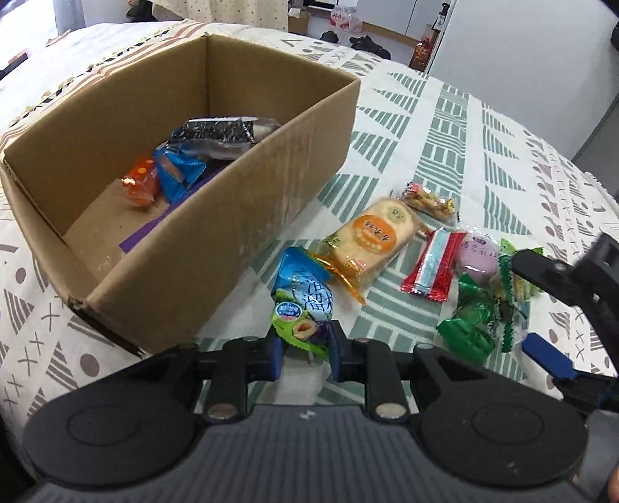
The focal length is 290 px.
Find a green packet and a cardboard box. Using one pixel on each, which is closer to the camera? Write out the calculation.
Green packet: pixel (301, 315), depth ≈ 13.0 cm
Cardboard box: pixel (162, 290), depth ≈ 9.7 cm
Comparison: 9.7 < 13.0
Answer: cardboard box
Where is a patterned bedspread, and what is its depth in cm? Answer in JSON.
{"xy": [420, 130], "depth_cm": 31.6}
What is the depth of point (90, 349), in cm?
14.2
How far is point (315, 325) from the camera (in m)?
0.129
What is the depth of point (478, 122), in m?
0.360
